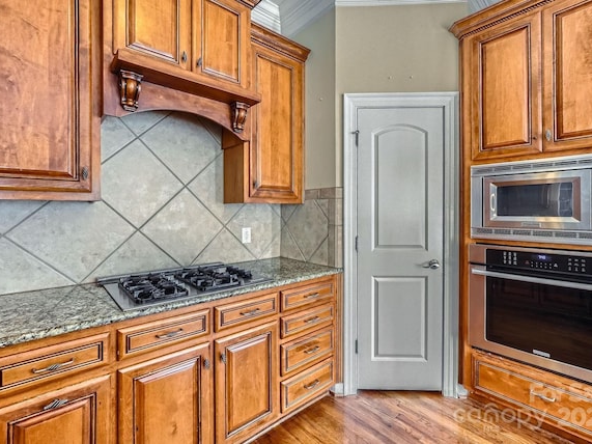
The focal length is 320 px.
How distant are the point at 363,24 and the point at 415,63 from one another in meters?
0.47

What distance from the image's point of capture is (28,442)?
1.13 m

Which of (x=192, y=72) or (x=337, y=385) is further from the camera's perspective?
(x=337, y=385)

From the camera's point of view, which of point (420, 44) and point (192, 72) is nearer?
point (192, 72)

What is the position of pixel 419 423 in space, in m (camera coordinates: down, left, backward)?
(1.25, -0.77, -1.99)

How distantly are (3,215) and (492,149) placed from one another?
2.72 metres

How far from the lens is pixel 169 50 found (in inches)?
66.1

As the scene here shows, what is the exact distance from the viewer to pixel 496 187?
2022 mm

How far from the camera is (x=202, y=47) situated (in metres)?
1.80

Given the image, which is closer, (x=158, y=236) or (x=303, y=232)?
(x=158, y=236)

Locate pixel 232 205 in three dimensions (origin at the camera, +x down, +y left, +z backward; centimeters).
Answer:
(-12, 47, -246)

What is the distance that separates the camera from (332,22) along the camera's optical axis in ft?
7.68

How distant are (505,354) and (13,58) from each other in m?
2.91

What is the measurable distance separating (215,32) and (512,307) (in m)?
2.40

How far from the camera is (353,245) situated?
7.60 ft

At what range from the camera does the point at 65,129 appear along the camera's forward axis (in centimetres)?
143

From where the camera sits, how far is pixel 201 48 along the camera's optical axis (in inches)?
70.6

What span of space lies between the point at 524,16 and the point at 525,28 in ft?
0.24

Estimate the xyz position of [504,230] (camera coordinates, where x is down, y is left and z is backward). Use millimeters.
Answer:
(55, -1293, -1974)

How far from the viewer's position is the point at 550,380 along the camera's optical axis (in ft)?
5.95

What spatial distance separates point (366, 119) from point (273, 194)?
0.85 meters
